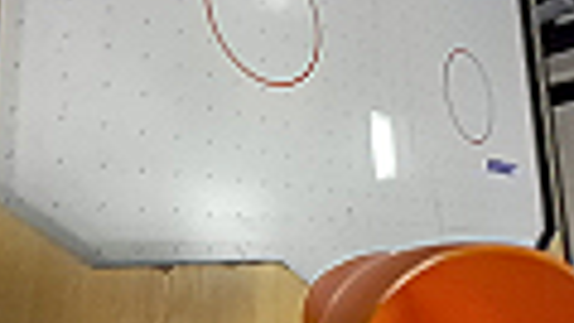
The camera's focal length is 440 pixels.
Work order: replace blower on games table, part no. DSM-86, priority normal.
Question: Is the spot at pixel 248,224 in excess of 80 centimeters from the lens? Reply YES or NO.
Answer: NO

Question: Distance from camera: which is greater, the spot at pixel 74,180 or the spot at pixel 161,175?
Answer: Probably the spot at pixel 161,175.

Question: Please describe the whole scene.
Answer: A shiny white surface with rows of small dots, reddish outlines and a small blue mark fills most of the view, and it looks like the top of an air hockey table. Light brown wood shows at the lower left, and smooth, rounded orange shapes are in the lower right. Light is reflecting off the white surface.

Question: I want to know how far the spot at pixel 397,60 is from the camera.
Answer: Approximately 49.4 centimeters.

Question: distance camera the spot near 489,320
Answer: Close to 18.9 centimeters.

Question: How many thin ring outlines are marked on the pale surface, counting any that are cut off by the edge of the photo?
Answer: Two

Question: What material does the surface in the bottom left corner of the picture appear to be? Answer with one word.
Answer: Wood

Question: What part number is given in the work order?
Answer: DSM-86

